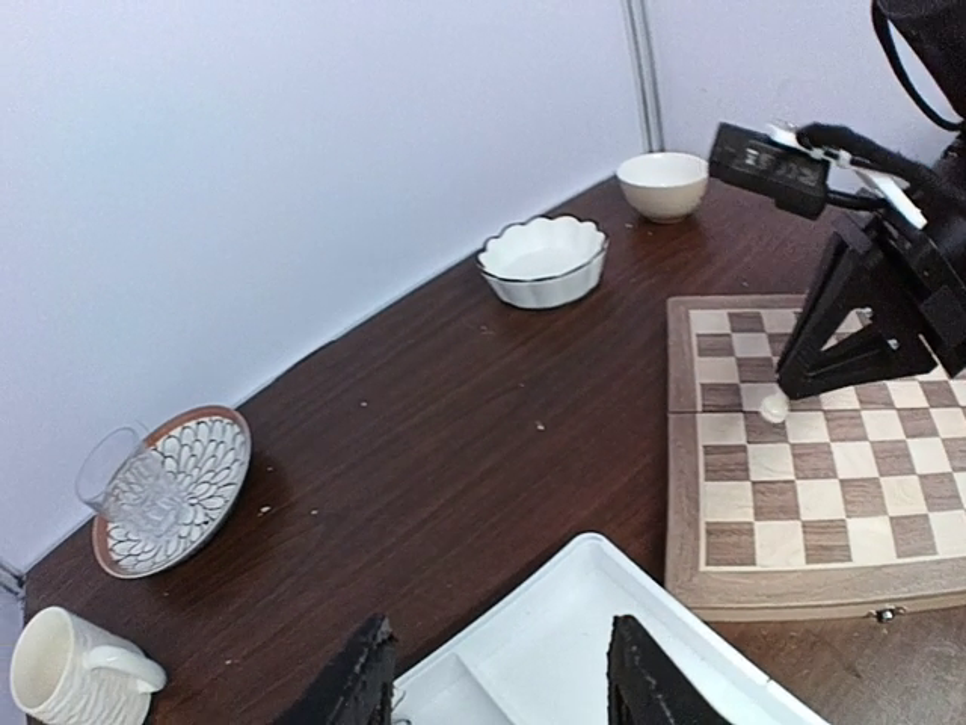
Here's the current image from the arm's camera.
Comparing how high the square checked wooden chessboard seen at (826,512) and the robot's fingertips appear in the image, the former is higher.
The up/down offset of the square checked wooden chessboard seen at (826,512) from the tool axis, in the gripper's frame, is 9.5 centimeters down.
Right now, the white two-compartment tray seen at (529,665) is 20.7 centimeters from the gripper tips.
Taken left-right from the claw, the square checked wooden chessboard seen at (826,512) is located 19.9 centimeters to the right.
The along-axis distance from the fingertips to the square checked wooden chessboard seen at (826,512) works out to 14.1 centimeters.
